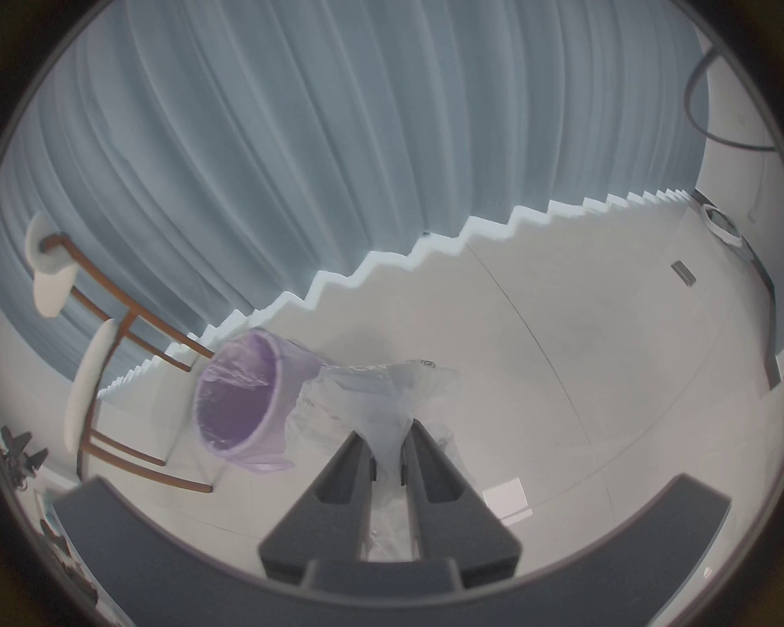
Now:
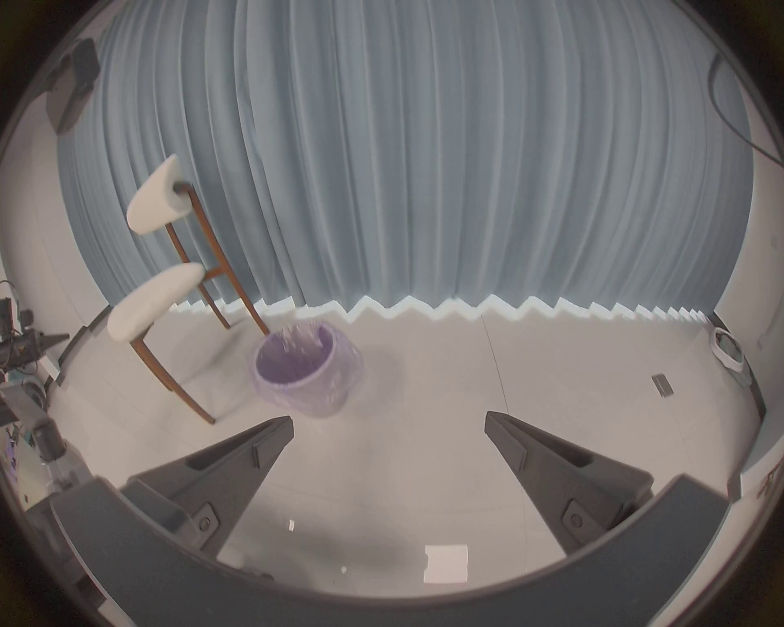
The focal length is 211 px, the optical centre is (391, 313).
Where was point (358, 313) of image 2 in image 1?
[318, 293]
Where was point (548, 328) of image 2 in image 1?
[547, 237]
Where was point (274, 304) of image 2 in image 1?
[223, 323]
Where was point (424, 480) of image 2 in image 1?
[473, 482]
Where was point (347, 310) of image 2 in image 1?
[302, 296]
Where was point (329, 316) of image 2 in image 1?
[285, 310]
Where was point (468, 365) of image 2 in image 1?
[474, 311]
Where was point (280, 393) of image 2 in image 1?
[232, 460]
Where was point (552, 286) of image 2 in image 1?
[536, 187]
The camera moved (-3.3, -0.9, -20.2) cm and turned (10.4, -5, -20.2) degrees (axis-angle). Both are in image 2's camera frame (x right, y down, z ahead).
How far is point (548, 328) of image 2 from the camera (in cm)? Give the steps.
Same point in image 1: (547, 237)
Lens distortion: too large to triangulate
Depth by eye ~ 79.3 cm
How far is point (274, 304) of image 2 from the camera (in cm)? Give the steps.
Same point in image 1: (223, 323)
Lens distortion: too large to triangulate
Depth by eye ~ 102.6 cm
